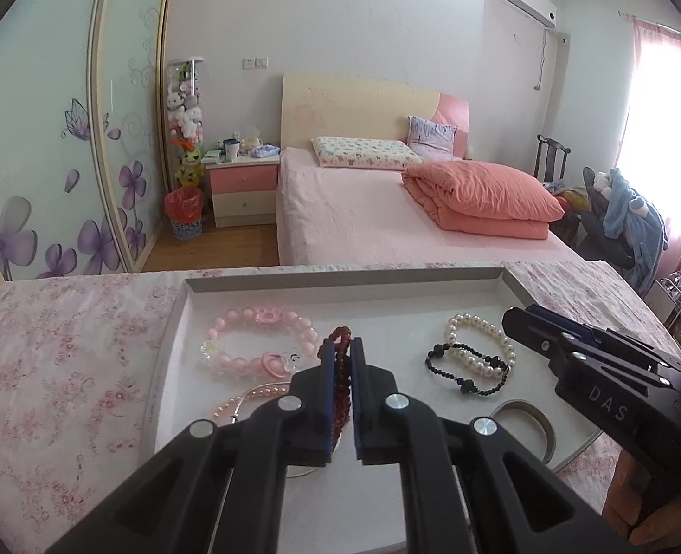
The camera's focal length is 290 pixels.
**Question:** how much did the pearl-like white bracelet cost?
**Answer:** Can't tell from the photo.

**Question:** Can you tell me whether the white tray at (343, 283) or point (401, 194) is closer to the camera?
**Answer:** white tray at (343, 283)

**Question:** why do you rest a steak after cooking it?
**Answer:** Resting lets the juices settle back into the meat so fewer run out when you cut it.

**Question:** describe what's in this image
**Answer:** A black gripper holds a dark red beaded bracelet over a white tray with other bracelets in it, in a bedroom with a pink bed behind.

**Question:** Looking at this photo, what's the depth of point (425, 98), in feet?
**Answer:** 5.9

**Question:** how far is the white tray at (343, 283) from point (238, 217) in real life
(Unit: feet)
**Answer:** 5.6

**Question:** How far away from the viewer does point (183, 211) sit, in feet?
**Answer:** 5.0

